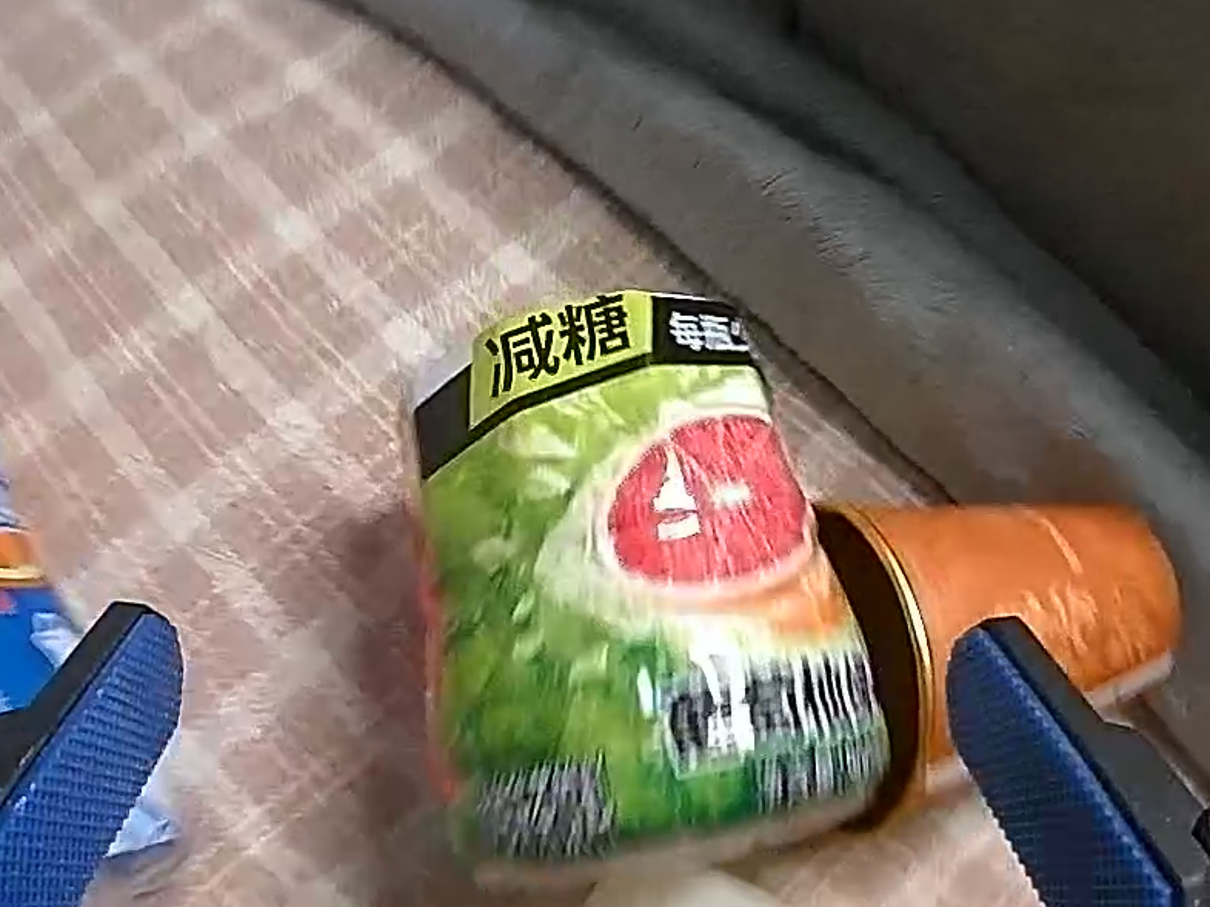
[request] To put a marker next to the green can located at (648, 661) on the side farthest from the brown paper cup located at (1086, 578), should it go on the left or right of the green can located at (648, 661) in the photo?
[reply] Left.
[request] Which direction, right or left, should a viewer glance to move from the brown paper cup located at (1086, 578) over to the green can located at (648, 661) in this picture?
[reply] Left.
